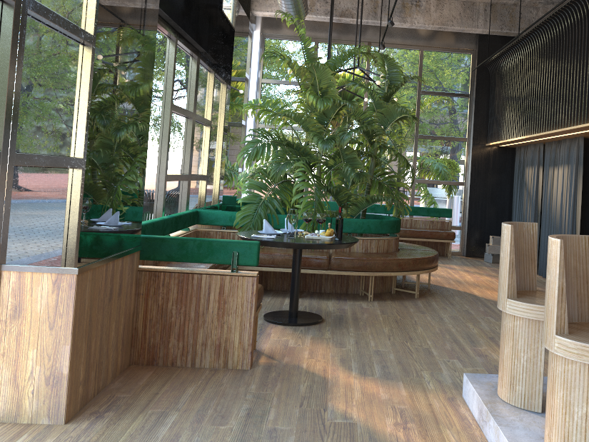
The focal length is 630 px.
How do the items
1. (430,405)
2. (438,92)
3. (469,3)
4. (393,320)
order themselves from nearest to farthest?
1. (430,405)
2. (393,320)
3. (469,3)
4. (438,92)

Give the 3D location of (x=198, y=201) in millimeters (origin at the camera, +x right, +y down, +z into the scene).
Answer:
(-1068, -236, 7392)

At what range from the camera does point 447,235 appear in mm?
10784

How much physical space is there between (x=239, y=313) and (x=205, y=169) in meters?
3.26

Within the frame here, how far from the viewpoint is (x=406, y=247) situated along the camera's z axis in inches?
313

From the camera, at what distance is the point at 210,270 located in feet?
14.5

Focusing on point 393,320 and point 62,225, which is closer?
point 62,225

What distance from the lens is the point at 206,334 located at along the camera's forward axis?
4.43 metres

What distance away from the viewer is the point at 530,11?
33.5 ft

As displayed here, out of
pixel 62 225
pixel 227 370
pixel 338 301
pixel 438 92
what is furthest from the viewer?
pixel 438 92

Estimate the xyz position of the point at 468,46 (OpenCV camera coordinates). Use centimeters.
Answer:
(316, -317, 1107)

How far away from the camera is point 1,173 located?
11.0 feet

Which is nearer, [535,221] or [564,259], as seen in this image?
[564,259]

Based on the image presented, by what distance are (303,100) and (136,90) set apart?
3566mm

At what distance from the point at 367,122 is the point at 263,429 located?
5.23m

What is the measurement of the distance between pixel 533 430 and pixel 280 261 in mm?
3945

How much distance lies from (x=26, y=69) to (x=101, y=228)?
92cm

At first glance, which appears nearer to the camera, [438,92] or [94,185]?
[94,185]

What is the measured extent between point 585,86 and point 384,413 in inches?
185

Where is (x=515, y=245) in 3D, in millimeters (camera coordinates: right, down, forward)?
(1303, 150, 3650)

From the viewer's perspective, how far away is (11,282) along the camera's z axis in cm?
344

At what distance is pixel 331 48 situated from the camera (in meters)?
11.3

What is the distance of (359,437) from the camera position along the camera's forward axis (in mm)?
3359
